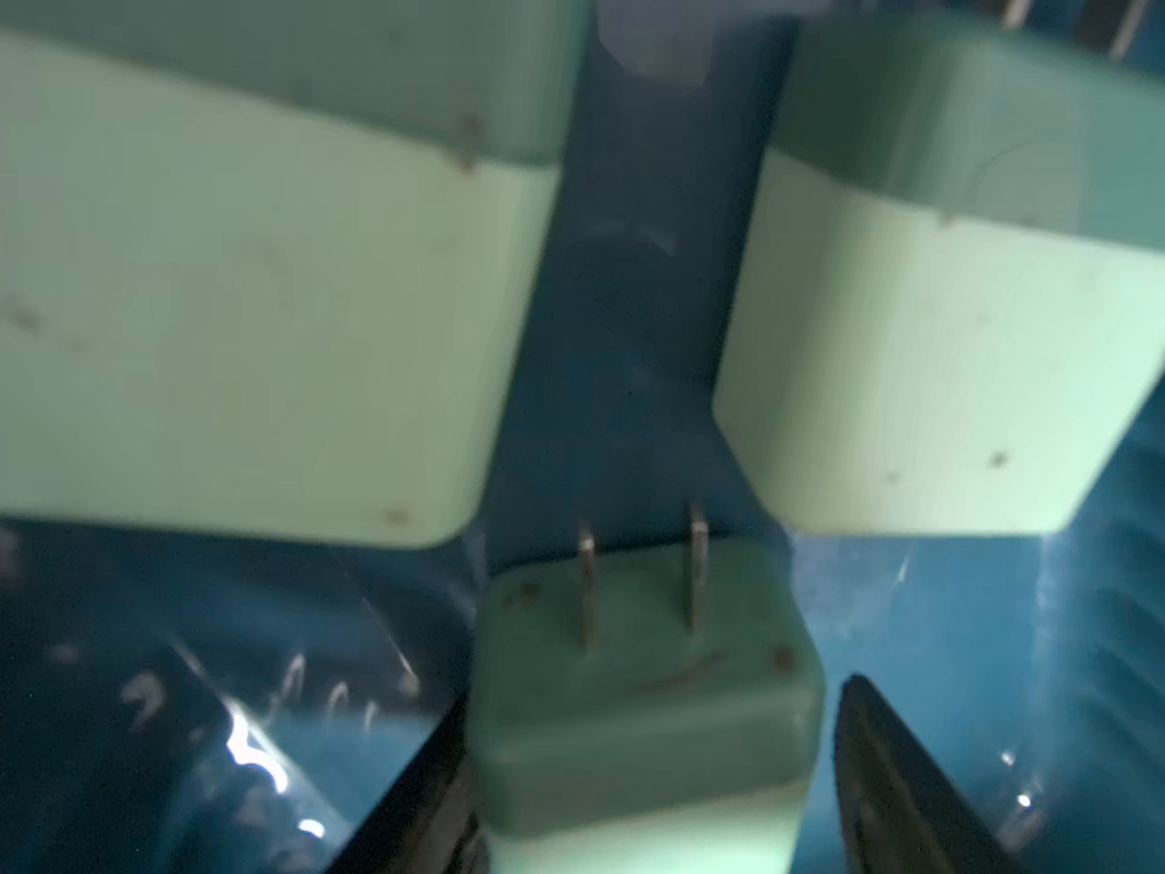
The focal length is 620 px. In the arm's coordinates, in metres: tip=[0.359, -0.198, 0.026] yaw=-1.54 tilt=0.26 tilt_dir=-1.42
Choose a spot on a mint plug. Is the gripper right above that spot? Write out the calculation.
Mint plug: at (642, 738)
Where the gripper would land: (669, 702)
Error right in the picture ≈ -0.008 m
Error up in the picture ≈ 0.019 m, after correcting for the viewing angle (in raw pixels, the point is below the landing spot)
Picture right, in the arm's axes = (cos(yaw), sin(yaw)) = (cos(-1.54), sin(-1.54)) = (0.031, -1.000)
Picture up, in the arm's axes = (-sin(yaw), cos(yaw)) = (1.000, 0.031)
Move = error right × picture right + error up × picture up = -0.008 × (0.031, -1.000) + 0.019 × (1.000, 0.031) = (0.019, 0.009) m
New position = tip + move = (0.359, -0.198) + (0.019, 0.009) = (0.378, -0.189) m
Distance to move = √(0.019² + 0.009²) = 0.021 m
Lined up (within 0.02 m)? 0.021 ≥ 0.02, so no
